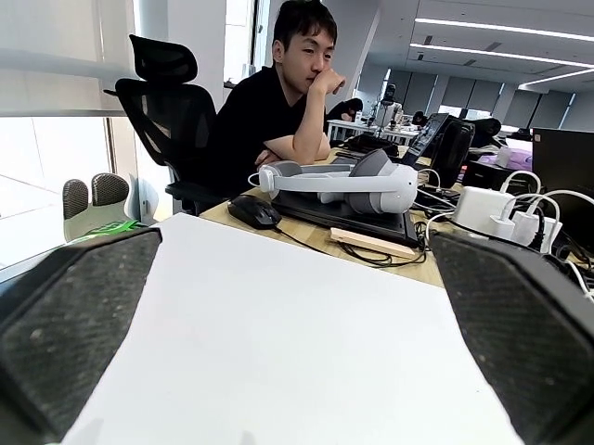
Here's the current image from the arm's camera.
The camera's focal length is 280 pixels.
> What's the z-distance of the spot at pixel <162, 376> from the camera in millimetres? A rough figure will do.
Roughly 210 mm
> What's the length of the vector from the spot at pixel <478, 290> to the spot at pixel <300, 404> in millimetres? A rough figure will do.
Roughly 178 mm
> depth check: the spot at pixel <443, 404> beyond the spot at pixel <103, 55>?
No
